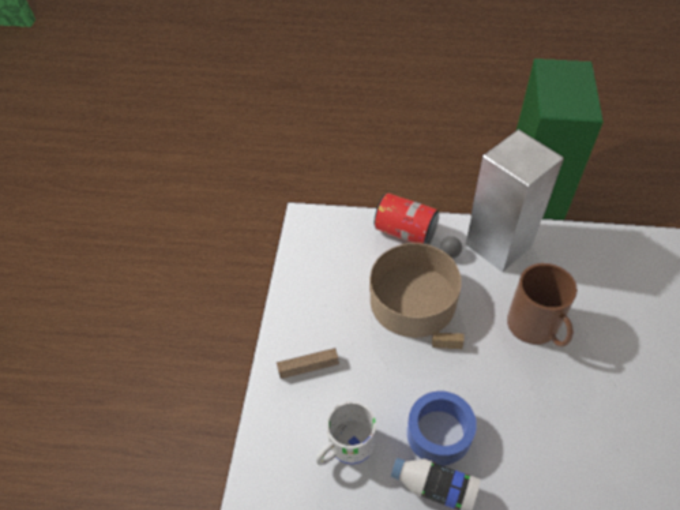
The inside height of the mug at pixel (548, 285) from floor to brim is 105 millimetres.
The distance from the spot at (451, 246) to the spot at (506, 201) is 151 millimetres.
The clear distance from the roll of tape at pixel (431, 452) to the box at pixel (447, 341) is 104 millimetres.
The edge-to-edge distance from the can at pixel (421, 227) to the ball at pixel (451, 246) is 23 millimetres.
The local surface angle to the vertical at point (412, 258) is 2°.
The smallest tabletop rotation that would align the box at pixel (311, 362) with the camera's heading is 79°.
